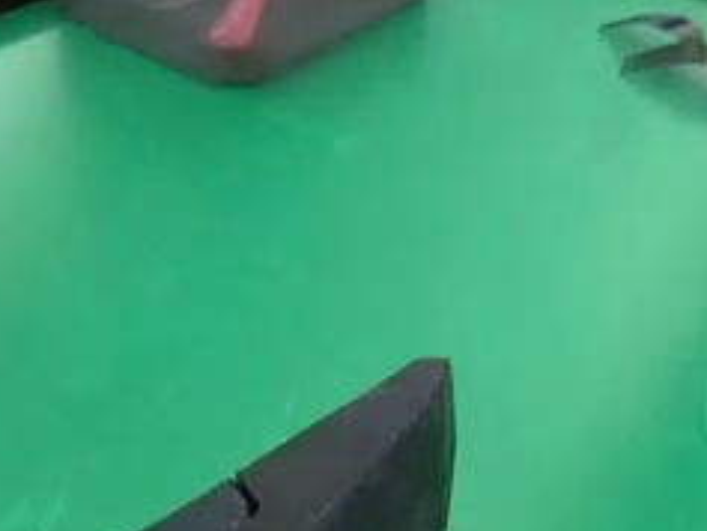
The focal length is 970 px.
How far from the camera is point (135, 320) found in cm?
35.2

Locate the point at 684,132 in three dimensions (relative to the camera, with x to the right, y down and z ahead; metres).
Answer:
(0.170, -0.069, 0.477)

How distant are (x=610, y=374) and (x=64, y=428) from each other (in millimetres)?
177

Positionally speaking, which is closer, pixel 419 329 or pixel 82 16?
pixel 419 329

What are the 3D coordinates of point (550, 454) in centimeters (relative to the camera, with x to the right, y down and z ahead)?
(6.4, 6.2, 31.2)

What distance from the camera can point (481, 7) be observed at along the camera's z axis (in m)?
0.571

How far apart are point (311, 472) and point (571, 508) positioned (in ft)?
0.771

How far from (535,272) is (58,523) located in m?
0.189

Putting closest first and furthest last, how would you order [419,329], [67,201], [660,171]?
[419,329], [67,201], [660,171]

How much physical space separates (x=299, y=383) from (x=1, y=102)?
0.667 feet

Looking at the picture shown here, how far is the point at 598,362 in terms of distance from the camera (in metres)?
0.345

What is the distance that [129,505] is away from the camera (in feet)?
0.967

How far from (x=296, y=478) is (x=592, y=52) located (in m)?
0.502

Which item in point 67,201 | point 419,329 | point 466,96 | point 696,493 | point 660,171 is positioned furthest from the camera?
point 466,96

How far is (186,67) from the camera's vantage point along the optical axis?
47.7 cm

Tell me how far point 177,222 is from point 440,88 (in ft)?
0.531

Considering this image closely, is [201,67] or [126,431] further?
[201,67]

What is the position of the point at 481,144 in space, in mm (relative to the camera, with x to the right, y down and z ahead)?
(61, -57, 454)

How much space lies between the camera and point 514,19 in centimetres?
56.2

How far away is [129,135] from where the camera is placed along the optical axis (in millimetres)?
438

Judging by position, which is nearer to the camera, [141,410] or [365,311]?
[141,410]

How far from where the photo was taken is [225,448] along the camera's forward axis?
0.310m

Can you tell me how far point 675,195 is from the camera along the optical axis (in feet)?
1.416
